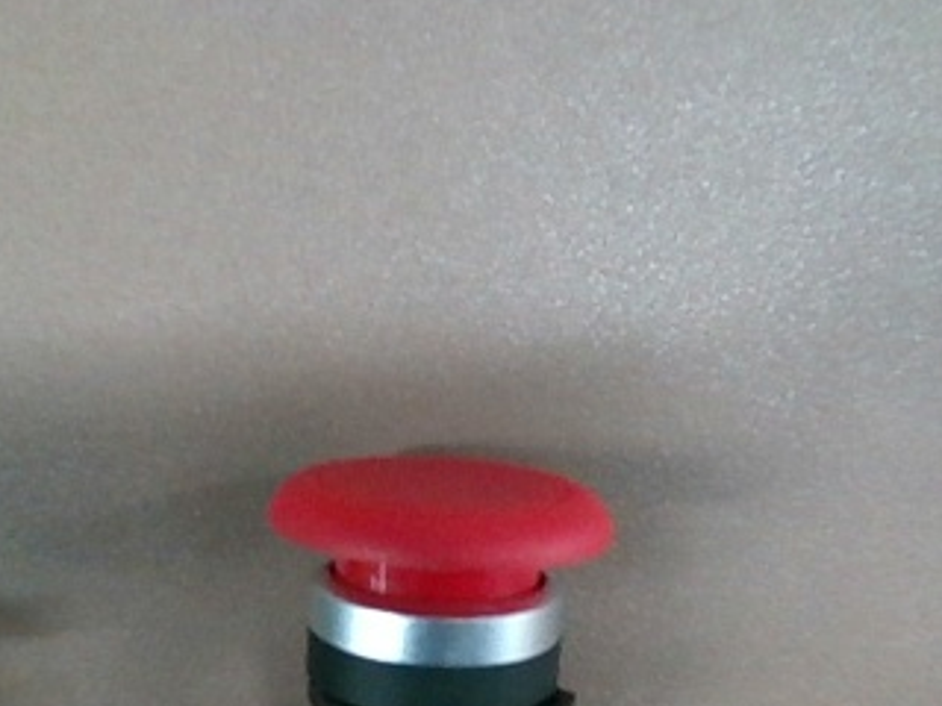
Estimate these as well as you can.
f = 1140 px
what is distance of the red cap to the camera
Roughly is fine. About 12 cm.
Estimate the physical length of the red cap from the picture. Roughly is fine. 4 cm or so.
